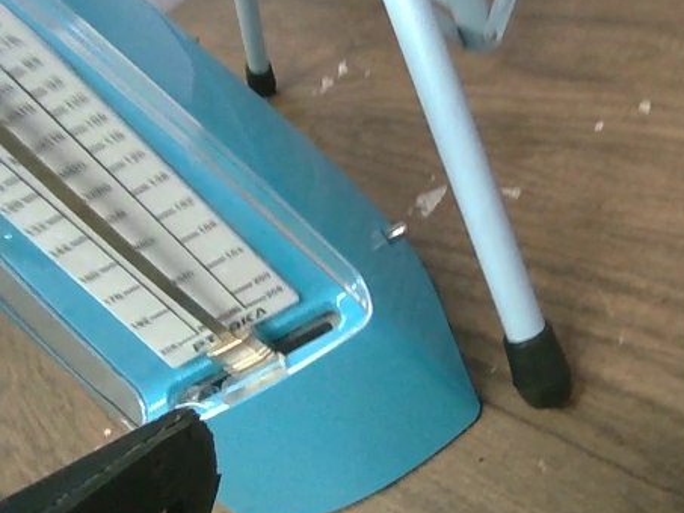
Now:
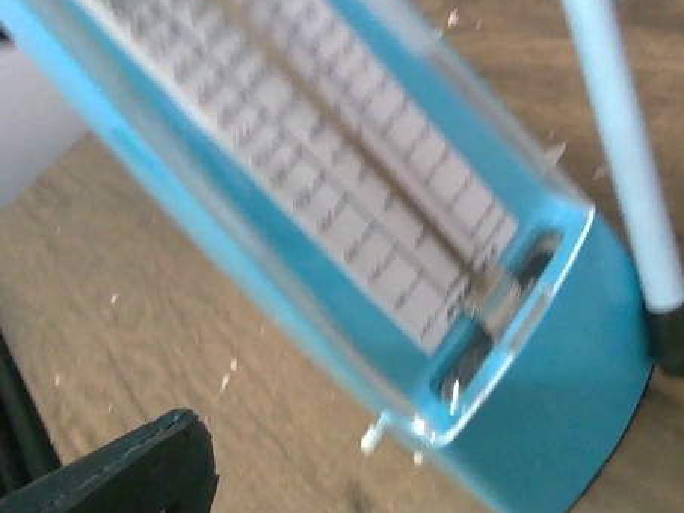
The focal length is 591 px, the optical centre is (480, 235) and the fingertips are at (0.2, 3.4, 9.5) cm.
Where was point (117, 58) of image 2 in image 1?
out of view
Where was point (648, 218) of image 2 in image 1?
[498, 251]
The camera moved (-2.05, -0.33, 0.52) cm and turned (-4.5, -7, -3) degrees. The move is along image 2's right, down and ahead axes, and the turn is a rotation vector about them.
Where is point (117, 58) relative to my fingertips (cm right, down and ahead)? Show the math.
Match in image 1: out of view, so can't triangulate
Depth by eye ≈ 10.6 cm
Right of the camera = (x - centre x) × depth / focal length = (117 - 480) × 10.6 / 591 = -6.5 cm
Down from the camera = (y - centre y) × depth / focal length = (58 - 235) × 10.6 / 591 = -3.2 cm
Offset = (right, down, depth) - fingertips = (-6.5, -3.2, 10.6) - (0.2, 3.4, 9.5) = (-6.7, -6.6, 1.1) cm
Between the fingers? no
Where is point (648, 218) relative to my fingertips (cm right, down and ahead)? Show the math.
Match in image 1: (498, 251)
Lens distortion: small
Corrected for the turn = (498, 251) rotated by (4.5, 7, 3) degrees = (571, 207)
Disparity in x = 571 - 648 = -77 px
Pixels from centre = 571 - 480 = 91 px
Depth = (focal length × move right - pixels from centre × move ahead) / disparity = (591 × (-2.05) - 91 × 0.52) / (-77) = (-1211.55 - 47.32) / (-77) = -1258.87 / (-77) = 16.3 cm
Right of the camera = (x - centre x) × depth / focal length = (648 - 480) × 16.3 / 591 = 4.6 cm
Down from the camera = (y - centre y) × depth / focal length = (218 - 235) × 16.3 / 591 = -0.5 cm
Offset = (right, down, depth) - fingertips = (4.6, -0.5, 16.3) - (0.2, 3.4, 9.5) = (4.4, -3.9, 6.8) cm
Between the fingers? no
